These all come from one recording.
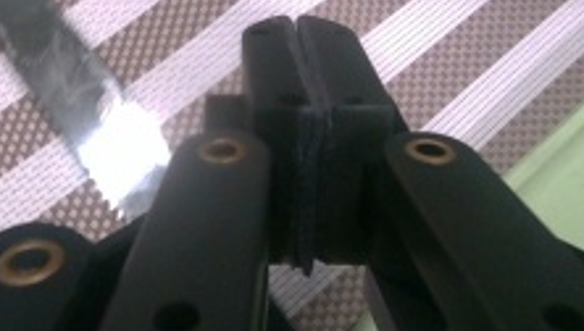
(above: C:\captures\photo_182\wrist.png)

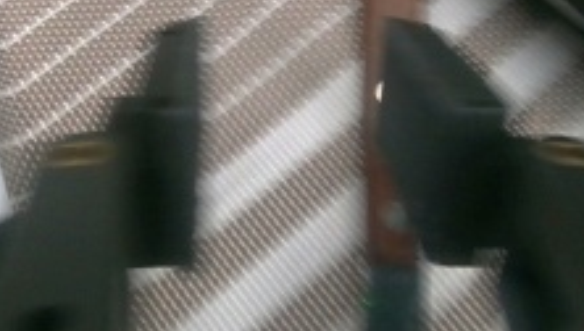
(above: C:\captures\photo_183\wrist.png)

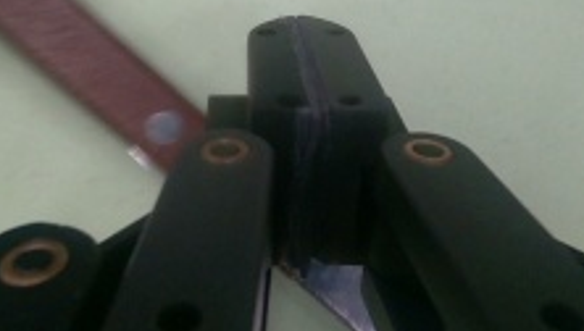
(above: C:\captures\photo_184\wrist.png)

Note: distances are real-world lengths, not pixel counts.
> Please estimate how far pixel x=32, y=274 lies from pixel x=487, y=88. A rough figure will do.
About 10 cm.
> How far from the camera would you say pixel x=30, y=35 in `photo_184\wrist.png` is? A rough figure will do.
Depth: 11 cm.
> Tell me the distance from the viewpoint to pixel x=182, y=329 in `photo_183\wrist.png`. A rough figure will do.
Looks like 13 cm.
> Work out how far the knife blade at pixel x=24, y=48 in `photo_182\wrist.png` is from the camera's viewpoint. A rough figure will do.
The knife blade at pixel x=24, y=48 in `photo_182\wrist.png` sits about 11 cm away.
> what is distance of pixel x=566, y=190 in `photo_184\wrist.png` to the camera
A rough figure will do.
12 cm.
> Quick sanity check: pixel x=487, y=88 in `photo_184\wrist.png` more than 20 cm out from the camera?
No.
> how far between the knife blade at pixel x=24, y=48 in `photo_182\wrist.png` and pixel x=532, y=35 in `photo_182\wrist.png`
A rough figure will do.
That's roughly 11 cm.
